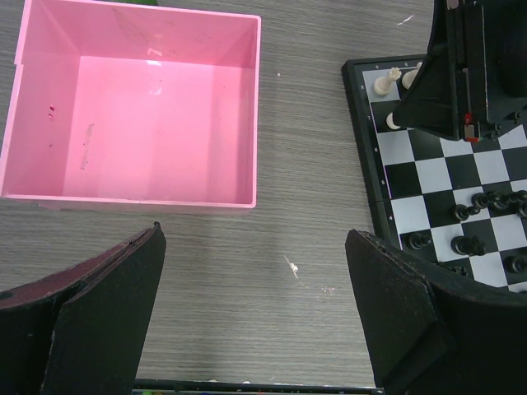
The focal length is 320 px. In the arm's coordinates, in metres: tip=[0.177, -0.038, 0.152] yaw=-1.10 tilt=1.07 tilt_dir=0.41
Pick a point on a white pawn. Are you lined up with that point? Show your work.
White pawn: at (383, 84)
Where the gripper would land, going straight down: (240, 249)
Gap right in the picture ≈ 0.132 m
Gap up in the picture ≈ 0.155 m
Picture right, in the arm's axes = (cos(yaw), sin(yaw)) = (cos(-1.10), sin(-1.10)) = (0.454, -0.891)
Picture up, in the arm's axes = (-sin(yaw), cos(yaw)) = (0.891, 0.454)
Move = gap right * picture right + gap up * picture up = 0.132 * (0.454, -0.891) + 0.155 * (0.891, 0.454) = (0.198, -0.047) m
New position = tip + move = (0.177, -0.038) + (0.198, -0.047) = (0.375, -0.085) m
Length of the move = sqrt(0.198^2 + (-0.047)^2) = 0.204 m
Lined up (within 0.02 m)? 0.204 >= 0.02, so no
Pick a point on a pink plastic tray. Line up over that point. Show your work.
Pink plastic tray: at (132, 115)
Where the gripper would land, going straight down: (240, 249)
Gap right in the picture ≈ -0.100 m
Gap up in the picture ≈ 0.121 m
Picture right, in the arm's axes = (cos(yaw), sin(yaw)) = (cos(-1.10), sin(-1.10)) = (0.454, -0.891)
Picture up, in the arm's axes = (-sin(yaw), cos(yaw)) = (0.891, 0.454)
Move = gap right * picture right + gap up * picture up = -0.100 * (0.454, -0.891) + 0.121 * (0.891, 0.454) = (0.062, 0.144) m
New position = tip + move = (0.177, -0.038) + (0.062, 0.144) = (0.239, 0.106) m
Length of the move = sqrt(0.062^2 + 0.144^2) = 0.157 m
Lined up before moving (within 0.02 m)? 0.157 >= 0.02, so no
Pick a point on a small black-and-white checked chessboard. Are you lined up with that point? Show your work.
Small black-and-white checked chessboard: at (420, 174)
Where the gripper would land, going straight down: (240, 249)
Gap right in the picture ≈ 0.166 m
Gap up in the picture ≈ 0.070 m
Picture right, in the arm's axes = (cos(yaw), sin(yaw)) = (cos(-1.10), sin(-1.10)) = (0.454, -0.891)
Picture up, in the arm's axes = (-sin(yaw), cos(yaw)) = (0.891, 0.454)
Move = gap right * picture right + gap up * picture up = 0.166 * (0.454, -0.891) + 0.070 * (0.891, 0.454) = (0.138, -0.116) m
New position = tip + move = (0.177, -0.038) + (0.138, -0.116) = (0.315, -0.154) m
Length of the move = sqrt(0.138^2 + (-0.116)^2) = 0.180 m
Lined up (within 0.02 m)? 0.180 >= 0.02, so no
